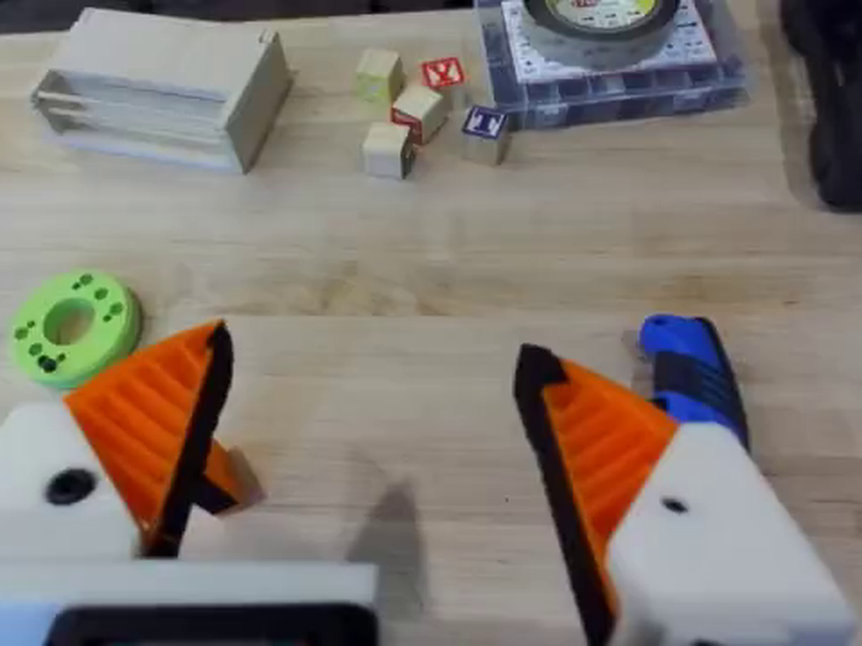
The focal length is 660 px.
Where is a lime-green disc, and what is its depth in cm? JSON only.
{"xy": [76, 329], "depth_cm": 47.7}
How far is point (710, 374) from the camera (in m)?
0.374
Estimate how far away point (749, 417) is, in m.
0.396
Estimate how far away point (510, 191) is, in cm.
49.4
